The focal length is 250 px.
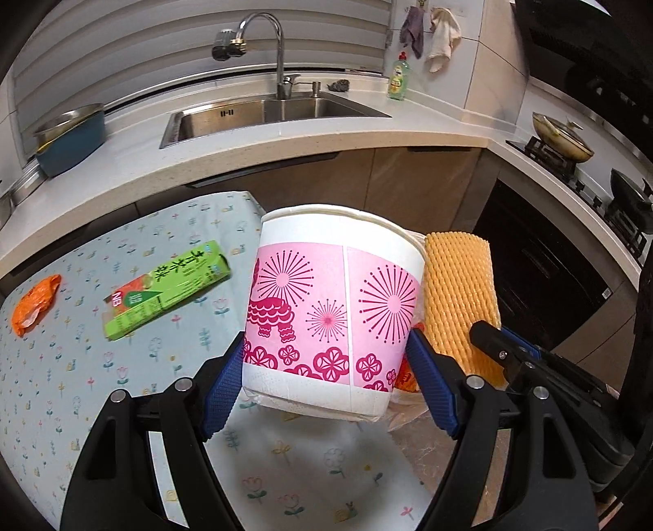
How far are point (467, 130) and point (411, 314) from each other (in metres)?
0.833

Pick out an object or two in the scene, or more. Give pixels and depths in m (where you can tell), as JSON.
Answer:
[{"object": "orange wrapper", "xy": [35, 302]}, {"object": "table", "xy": [61, 388]}, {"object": "pink-and-white paper cup", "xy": [331, 302], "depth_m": 0.099}, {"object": "green carton", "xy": [163, 290], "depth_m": 0.224}]

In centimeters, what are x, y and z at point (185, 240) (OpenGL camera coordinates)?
(-19.3, 3.4, -30.3)

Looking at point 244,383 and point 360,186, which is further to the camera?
point 360,186

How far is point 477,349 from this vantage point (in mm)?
148

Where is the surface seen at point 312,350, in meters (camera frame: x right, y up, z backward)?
(-0.006, -0.033, -0.094)

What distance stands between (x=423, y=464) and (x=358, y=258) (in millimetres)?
971

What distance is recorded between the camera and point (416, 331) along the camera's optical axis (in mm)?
111

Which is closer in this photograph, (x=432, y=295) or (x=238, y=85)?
(x=432, y=295)

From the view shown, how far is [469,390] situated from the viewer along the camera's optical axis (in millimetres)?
67

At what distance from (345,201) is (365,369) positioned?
1.773 ft

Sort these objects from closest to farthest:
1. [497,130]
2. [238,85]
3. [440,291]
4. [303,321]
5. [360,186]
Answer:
[303,321] → [440,291] → [360,186] → [238,85] → [497,130]

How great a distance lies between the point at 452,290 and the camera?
0.580ft

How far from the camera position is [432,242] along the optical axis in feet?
0.678

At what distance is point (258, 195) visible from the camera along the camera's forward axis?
1.532ft

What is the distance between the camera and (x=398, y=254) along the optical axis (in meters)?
0.111

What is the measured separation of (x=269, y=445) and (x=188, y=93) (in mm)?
986

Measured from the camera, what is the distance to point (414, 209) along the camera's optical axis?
2.516ft
